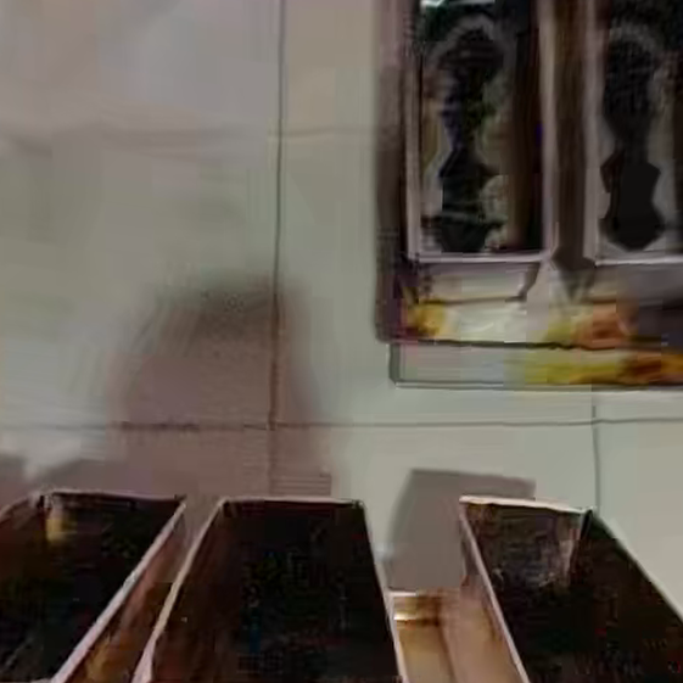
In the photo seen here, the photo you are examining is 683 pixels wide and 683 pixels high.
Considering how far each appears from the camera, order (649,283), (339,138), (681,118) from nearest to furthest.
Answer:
(649,283) → (681,118) → (339,138)

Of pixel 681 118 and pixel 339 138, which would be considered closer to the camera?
pixel 681 118

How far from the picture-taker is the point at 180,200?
1.370 m

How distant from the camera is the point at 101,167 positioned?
4.446 feet

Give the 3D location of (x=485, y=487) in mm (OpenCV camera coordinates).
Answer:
(181, 184, 1022)

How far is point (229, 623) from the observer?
0.641m

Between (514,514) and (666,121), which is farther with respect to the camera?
(666,121)

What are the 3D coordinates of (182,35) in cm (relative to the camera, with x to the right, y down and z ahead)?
(-21.8, -41.6, 129.7)

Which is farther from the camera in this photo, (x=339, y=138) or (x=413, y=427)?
(x=339, y=138)

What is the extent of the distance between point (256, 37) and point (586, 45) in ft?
1.687

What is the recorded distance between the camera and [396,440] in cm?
102.3

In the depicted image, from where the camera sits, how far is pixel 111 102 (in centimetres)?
133.7

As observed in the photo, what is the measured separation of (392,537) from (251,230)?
58.0 centimetres

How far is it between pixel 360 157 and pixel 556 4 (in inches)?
14.99

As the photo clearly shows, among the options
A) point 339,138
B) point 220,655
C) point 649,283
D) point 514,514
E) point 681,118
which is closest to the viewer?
point 220,655

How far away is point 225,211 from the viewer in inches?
54.02

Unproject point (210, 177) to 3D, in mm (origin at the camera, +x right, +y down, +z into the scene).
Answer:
(-194, -238, 1359)

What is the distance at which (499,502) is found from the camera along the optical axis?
786 millimetres

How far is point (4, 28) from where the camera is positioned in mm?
1296

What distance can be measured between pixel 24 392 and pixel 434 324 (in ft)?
2.276

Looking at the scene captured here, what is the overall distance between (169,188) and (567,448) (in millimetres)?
733

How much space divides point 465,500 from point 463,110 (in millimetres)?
477

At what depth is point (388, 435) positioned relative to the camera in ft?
3.352
